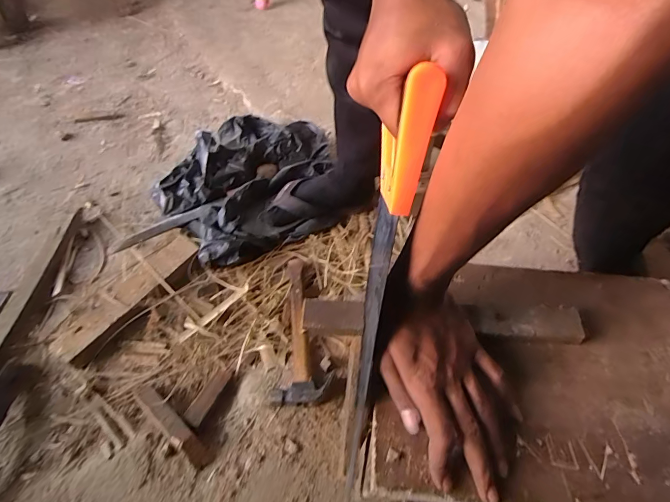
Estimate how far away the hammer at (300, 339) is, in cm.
60.6
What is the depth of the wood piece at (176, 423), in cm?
52.2
